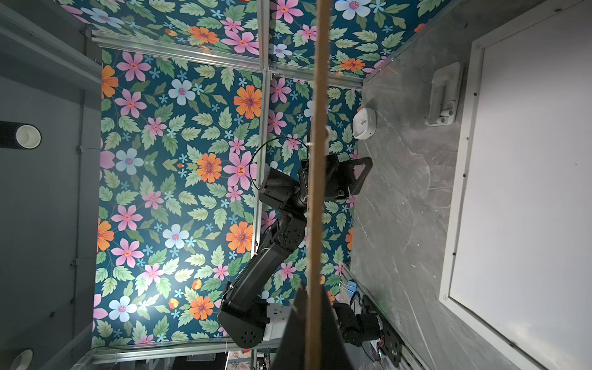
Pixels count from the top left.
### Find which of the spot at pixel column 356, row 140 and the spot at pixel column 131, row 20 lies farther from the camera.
The spot at pixel column 356, row 140 is deeper.

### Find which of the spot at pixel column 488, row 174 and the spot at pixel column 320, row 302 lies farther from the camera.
The spot at pixel column 488, row 174 is deeper.

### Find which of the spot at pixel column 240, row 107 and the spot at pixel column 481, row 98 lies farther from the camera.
The spot at pixel column 240, row 107 is deeper.

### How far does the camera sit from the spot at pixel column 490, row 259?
Close to 32.2 centimetres.

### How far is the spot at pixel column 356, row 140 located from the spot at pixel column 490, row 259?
Just about 67.5 centimetres.

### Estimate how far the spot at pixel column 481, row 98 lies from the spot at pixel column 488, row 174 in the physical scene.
Around 12.4 centimetres, point to point.

